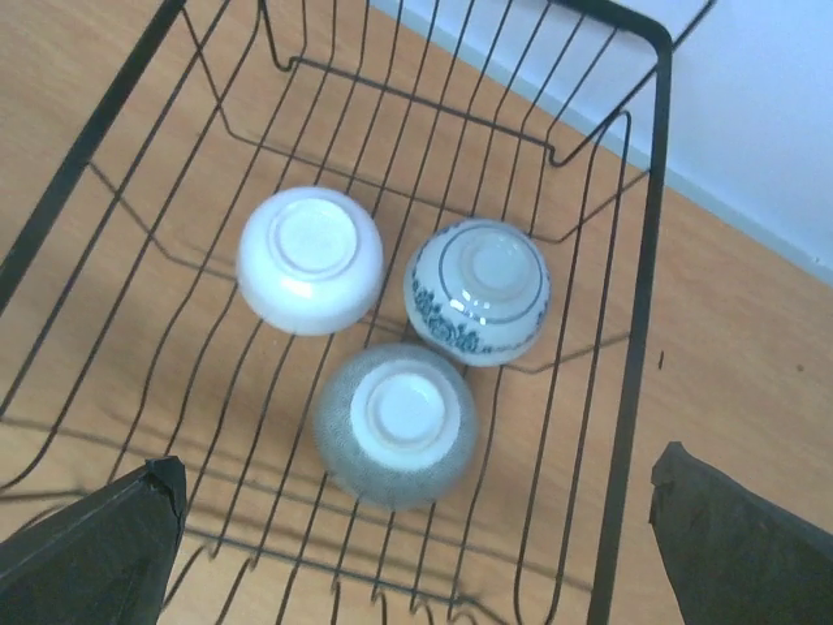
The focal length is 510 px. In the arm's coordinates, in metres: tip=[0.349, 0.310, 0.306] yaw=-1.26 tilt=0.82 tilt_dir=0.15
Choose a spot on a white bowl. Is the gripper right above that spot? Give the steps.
White bowl: at (310, 261)
Spot straight below the gripper: (350, 498)
Offset right in the image ≈ -0.035 m
Offset up in the image ≈ 0.149 m
Image right, in the arm's axes = (cos(yaw), sin(yaw)) = (cos(-1.26), sin(-1.26)) = (0.306, -0.952)
Image up, in the arm's axes = (-sin(yaw), cos(yaw)) = (0.952, 0.306)
Move = offset right × image right + offset up × image up = -0.035 × (0.306, -0.952) + 0.149 × (0.952, 0.306) = (0.131, 0.079) m
Target = tip + move = (0.349, 0.310) + (0.131, 0.079) = (0.480, 0.389) m
Length of the move = √(0.131² + 0.079²) = 0.153 m
Lined up (within 0.02 m)? 0.153 ≥ 0.02, so no
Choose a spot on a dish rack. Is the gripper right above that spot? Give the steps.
Dish rack: at (137, 354)
Spot straight below the gripper: (350, 498)
Offset right in the image ≈ -0.159 m
Offset up in the image ≈ 0.097 m
Image right, in the arm's axes = (cos(yaw), sin(yaw)) = (cos(-1.26), sin(-1.26)) = (0.306, -0.952)
Image up, in the arm's axes = (-sin(yaw), cos(yaw)) = (0.952, 0.306)
Move = offset right × image right + offset up × image up = -0.159 × (0.306, -0.952) + 0.097 × (0.952, 0.306) = (0.044, 0.181) m
Target = tip + move = (0.349, 0.310) + (0.044, 0.181) = (0.393, 0.491) m
Length of the move = √(0.044² + 0.181²) = 0.186 m
Lined up (within 0.02 m)? 0.186 ≥ 0.02, so no
